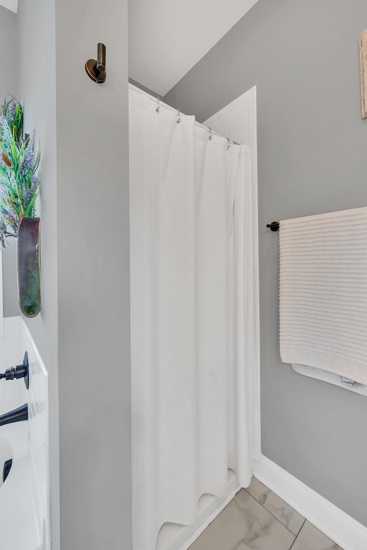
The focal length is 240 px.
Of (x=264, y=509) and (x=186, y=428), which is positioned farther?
(x=264, y=509)

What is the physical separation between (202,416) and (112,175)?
111 cm

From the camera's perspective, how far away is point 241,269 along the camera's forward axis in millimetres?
1238

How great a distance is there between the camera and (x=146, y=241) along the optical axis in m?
0.83

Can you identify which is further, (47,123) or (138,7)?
(138,7)

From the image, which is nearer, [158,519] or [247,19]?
[158,519]

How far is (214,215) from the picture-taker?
3.67ft

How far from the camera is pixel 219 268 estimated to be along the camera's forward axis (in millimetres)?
1129

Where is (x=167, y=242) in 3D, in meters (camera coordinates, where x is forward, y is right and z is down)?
(0.98, -0.07, -0.14)

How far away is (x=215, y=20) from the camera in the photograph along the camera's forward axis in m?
1.41

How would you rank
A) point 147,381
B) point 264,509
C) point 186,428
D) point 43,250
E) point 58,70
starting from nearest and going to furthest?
point 58,70 → point 43,250 → point 147,381 → point 186,428 → point 264,509

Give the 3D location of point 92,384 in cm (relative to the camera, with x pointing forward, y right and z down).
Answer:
(53, -20, 24)

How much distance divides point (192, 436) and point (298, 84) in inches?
65.5

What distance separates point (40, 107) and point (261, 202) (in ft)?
3.57

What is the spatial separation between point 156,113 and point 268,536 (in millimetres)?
1824

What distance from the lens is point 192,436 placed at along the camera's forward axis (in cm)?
98

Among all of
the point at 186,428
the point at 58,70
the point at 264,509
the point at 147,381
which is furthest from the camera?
the point at 264,509

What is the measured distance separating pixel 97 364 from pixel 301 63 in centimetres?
152

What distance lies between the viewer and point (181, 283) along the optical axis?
3.29 feet

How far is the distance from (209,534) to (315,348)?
37.9 inches

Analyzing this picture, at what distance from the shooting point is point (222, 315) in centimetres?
113

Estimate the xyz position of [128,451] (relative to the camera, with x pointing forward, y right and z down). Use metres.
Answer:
(0.61, -0.14, 0.45)

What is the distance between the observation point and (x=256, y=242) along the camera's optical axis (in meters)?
1.36
